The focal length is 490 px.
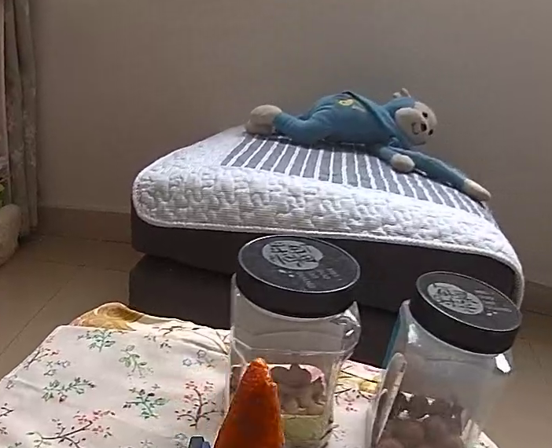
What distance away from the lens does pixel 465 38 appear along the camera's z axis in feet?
3.535

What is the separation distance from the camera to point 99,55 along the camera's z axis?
118.1cm

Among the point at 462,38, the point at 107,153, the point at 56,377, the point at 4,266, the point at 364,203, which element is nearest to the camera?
the point at 56,377

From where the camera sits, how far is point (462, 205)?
70.4cm

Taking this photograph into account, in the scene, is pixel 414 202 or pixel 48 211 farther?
pixel 48 211

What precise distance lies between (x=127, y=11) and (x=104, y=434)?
108.7 centimetres

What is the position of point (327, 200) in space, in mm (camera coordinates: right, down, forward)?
(69, -34, 657)

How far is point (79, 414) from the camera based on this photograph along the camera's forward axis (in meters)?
0.390

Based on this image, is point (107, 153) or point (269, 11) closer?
point (269, 11)

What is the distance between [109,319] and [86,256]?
77.5 centimetres

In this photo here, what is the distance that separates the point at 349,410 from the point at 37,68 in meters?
1.227

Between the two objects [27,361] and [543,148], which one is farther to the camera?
[543,148]

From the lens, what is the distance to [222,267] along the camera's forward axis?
69.8cm

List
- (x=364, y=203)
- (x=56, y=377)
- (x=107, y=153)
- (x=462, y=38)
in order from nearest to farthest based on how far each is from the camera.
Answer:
(x=56, y=377) < (x=364, y=203) < (x=462, y=38) < (x=107, y=153)

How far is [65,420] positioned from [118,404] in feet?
0.173

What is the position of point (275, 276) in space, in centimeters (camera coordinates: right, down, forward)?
(0.0, 3.7, 34.0)

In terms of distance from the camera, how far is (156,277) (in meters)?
0.721

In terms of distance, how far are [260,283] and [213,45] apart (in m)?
0.968

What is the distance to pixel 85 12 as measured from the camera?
1140 mm

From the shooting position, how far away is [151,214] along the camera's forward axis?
0.684 m

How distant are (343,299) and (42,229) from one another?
1.251 m

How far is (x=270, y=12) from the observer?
1.112 metres

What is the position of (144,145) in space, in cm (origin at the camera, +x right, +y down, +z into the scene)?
(-34.4, -21.8, 125.9)
